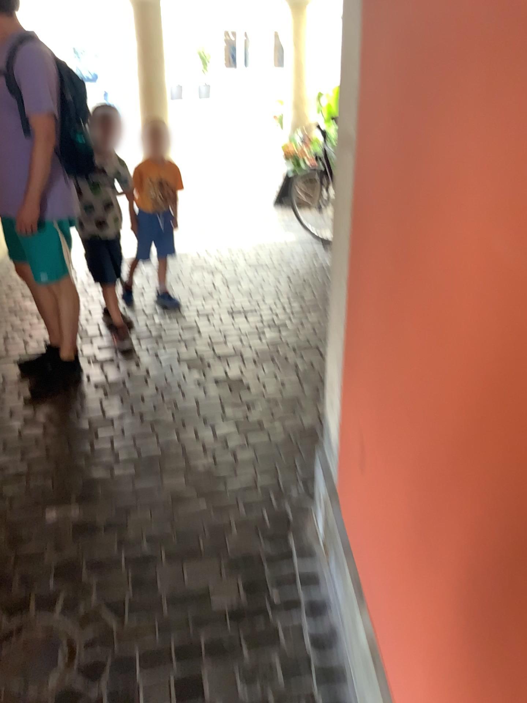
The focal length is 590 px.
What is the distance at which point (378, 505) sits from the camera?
1.22 metres

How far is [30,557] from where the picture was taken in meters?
1.89

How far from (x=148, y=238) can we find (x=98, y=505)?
1946 millimetres

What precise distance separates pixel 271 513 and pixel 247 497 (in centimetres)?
13

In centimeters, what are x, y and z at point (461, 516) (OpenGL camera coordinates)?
(26, -23, -78)

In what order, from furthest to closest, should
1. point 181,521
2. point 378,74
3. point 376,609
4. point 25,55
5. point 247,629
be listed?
point 25,55 → point 181,521 → point 247,629 → point 376,609 → point 378,74

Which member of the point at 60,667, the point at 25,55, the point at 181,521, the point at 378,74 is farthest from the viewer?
the point at 25,55

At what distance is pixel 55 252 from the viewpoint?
259 centimetres

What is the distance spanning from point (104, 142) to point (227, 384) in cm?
144

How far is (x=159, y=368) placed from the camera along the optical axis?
3.14m

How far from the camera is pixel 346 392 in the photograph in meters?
1.48

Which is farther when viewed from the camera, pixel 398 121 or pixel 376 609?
pixel 376 609

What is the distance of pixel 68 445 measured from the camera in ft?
8.13

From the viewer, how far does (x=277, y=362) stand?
10.5 feet

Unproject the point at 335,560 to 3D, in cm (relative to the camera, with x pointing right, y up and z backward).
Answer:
(19, -57, -155)

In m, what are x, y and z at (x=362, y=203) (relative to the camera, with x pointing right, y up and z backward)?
(0.21, 0.30, -1.26)

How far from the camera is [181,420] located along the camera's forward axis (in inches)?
105

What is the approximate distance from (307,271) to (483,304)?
4.00m

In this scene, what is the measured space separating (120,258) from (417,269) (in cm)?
271

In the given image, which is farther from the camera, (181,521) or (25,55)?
(25,55)

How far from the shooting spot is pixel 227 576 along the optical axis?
5.96ft

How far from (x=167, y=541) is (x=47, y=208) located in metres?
1.47

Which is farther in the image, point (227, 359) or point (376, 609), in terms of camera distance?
point (227, 359)
